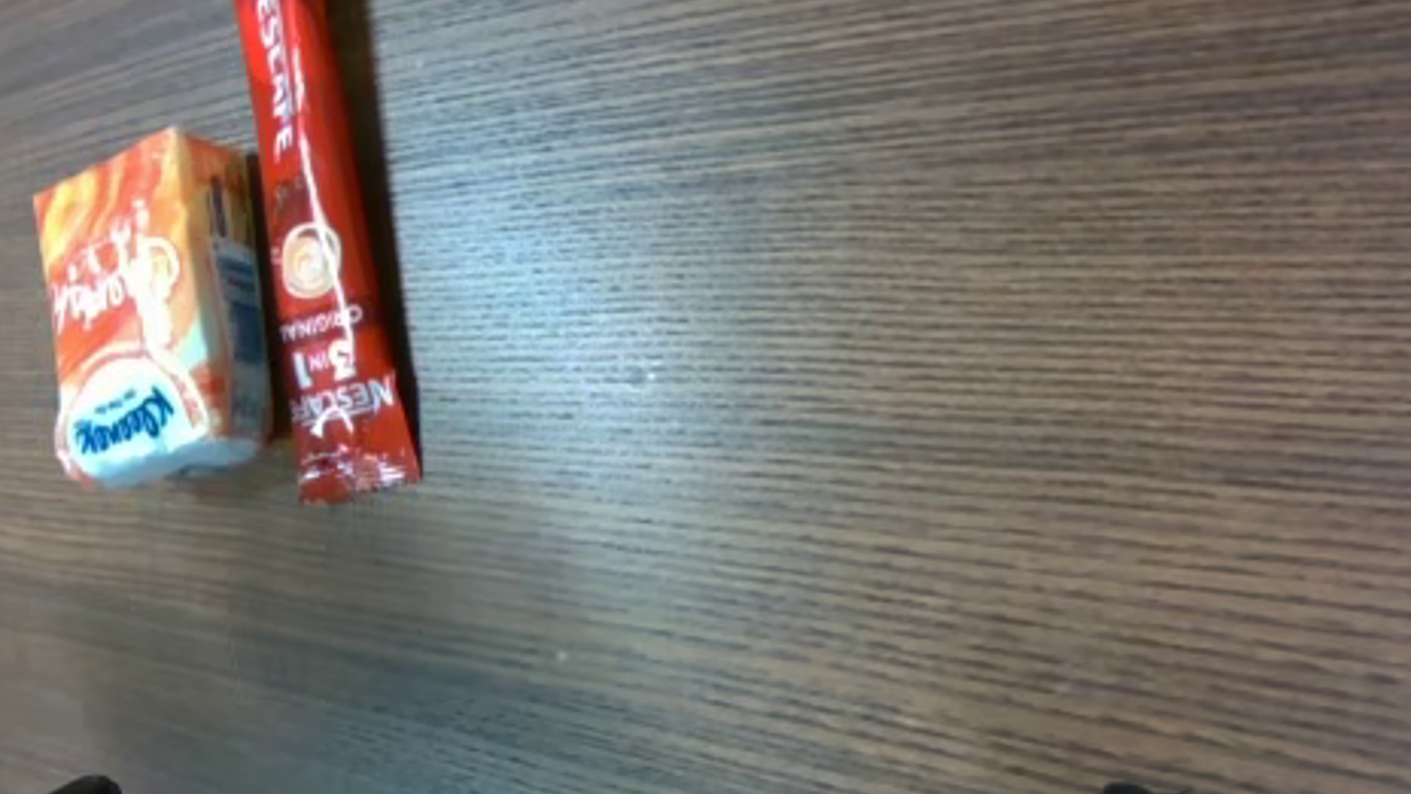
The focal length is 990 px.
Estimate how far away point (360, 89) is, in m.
0.23
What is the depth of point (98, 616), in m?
0.28
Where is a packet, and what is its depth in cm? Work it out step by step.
Position in the image: (147, 220)
Edges: (139, 144), (168, 477)
Size in the image = sqrt((168 - 139)**2 + (477 - 144)**2) = 334 px
Actual size ~ 7.5 cm
Distance from the camera = focal length * actual size / size in the image = 990 * 7.5 / 334 = 22.2 cm
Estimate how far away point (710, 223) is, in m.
0.18
